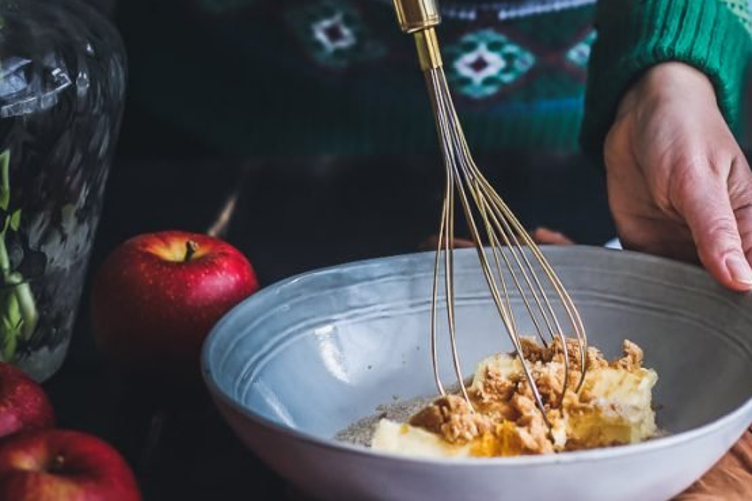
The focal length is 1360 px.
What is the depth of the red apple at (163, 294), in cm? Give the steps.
Opposite edges: (92, 290), (257, 290)
Real span ≈ 8.8 cm
Apparent span = 257 − 92 = 165 px
Distance from the camera = focal length × real span / apparent span = 1360 × 8.8 / 165 = 72.5 cm
